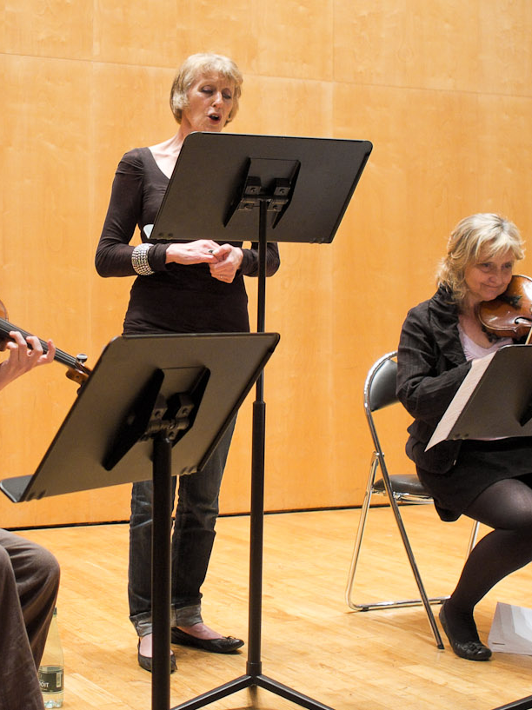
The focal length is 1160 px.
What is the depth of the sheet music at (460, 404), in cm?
219.1
